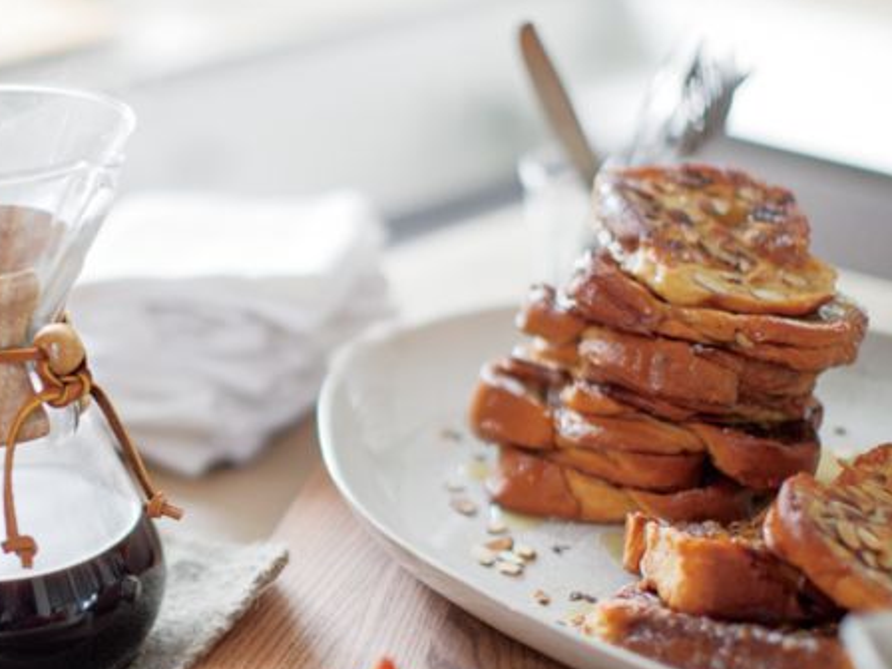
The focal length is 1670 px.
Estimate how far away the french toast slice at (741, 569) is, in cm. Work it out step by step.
Opposite edges: (624, 565), (816, 588)
Real size ≈ 11.3 cm
Size in pixels = √((816 − 624)² + (588 − 565)²) = 193 px
Distance = focal length × real size / size in pixels = 1670 × 11.3 / 193 = 97.8 cm
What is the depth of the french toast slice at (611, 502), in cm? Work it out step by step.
Opposite edges: (492, 471), (747, 516)
Real size ≈ 18.6 cm
Size in pixels = √((747 − 492)² + (516 − 471)²) = 259 px
Distance = focal length × real size / size in pixels = 1670 × 18.6 / 259 = 119.9 cm
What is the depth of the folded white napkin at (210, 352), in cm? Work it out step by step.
Opposite edges: (69, 308), (391, 308)
Real size ≈ 26.4 cm
Size in pixels = 391 − 69 = 322 px
Distance = focal length × real size / size in pixels = 1670 × 26.4 / 322 = 136.9 cm
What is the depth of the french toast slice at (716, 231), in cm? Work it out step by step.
Opposite edges: (597, 243), (834, 272)
Real size ≈ 17.2 cm
Size in pixels = √((834 − 597)² + (272 − 243)²) = 239 px
Distance = focal length × real size / size in pixels = 1670 × 17.2 / 239 = 120.2 cm
